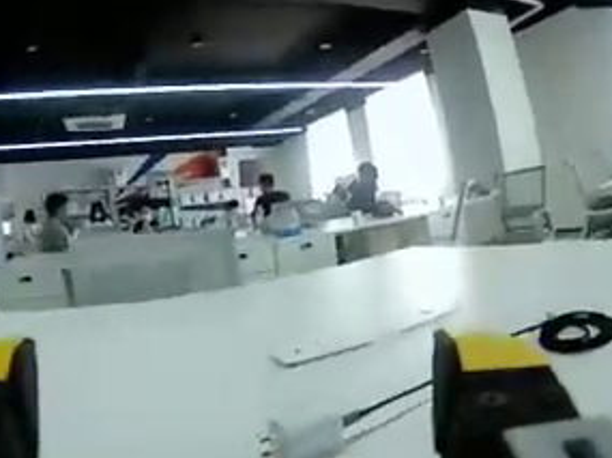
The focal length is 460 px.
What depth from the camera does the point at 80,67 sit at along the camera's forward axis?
3943 millimetres

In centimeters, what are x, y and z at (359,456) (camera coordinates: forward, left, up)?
(31.3, -4.6, -17.4)

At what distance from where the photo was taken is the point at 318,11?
390.2 centimetres

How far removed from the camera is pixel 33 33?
9.997ft

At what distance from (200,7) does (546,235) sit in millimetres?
3375

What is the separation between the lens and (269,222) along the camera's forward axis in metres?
3.433

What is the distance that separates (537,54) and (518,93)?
0.982 m

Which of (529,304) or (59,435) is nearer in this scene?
(59,435)

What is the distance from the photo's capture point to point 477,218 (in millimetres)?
3689

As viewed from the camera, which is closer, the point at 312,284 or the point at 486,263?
the point at 486,263

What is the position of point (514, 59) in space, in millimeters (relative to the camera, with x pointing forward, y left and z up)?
(4329, -2340, 1681)

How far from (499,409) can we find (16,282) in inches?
94.81

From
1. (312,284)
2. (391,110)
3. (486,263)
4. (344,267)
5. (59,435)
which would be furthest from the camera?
(391,110)

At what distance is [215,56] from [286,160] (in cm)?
200.8

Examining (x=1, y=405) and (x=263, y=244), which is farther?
(x=263, y=244)

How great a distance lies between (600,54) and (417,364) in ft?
16.647

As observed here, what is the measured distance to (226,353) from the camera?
61.1cm

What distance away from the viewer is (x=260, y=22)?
390.0cm

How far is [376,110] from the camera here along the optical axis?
5.936m

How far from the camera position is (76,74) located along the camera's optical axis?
4090 millimetres

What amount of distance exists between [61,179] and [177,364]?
521.8cm

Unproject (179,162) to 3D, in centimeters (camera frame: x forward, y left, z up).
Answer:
(558.2, 161.1, 83.3)

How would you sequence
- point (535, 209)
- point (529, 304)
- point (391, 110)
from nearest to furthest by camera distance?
point (529, 304) < point (535, 209) < point (391, 110)
